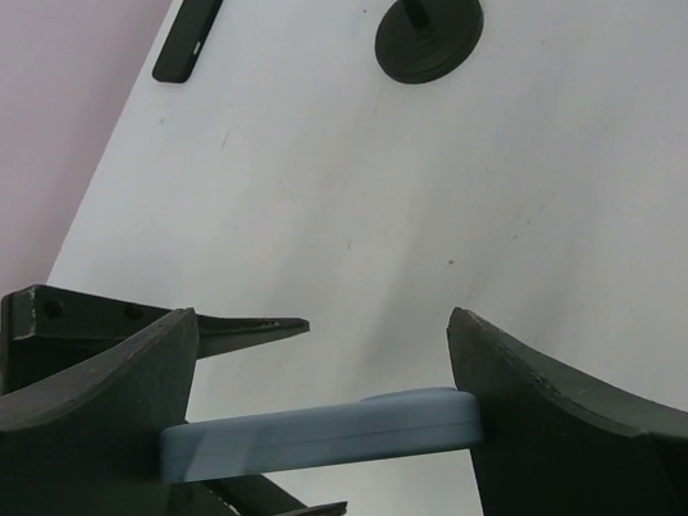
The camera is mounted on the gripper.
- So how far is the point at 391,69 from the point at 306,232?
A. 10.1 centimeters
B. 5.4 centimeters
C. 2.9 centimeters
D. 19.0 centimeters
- D
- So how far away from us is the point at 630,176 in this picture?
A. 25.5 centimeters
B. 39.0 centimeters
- B
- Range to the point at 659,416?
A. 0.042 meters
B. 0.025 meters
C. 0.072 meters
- C
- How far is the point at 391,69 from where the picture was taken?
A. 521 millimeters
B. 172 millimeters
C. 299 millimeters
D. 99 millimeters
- A
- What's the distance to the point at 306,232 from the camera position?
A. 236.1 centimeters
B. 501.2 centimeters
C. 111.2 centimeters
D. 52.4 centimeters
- D
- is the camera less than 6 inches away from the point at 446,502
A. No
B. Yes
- A
